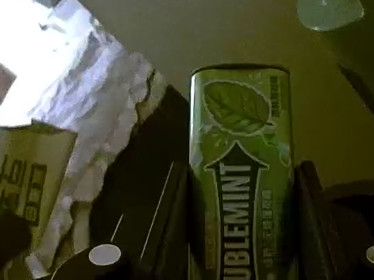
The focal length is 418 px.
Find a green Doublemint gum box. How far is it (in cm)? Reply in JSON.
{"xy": [243, 208], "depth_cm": 10.8}
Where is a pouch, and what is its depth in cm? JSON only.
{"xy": [30, 174], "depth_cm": 20.3}
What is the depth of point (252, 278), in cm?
9.9
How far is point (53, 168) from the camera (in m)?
0.208
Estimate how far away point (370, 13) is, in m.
0.282
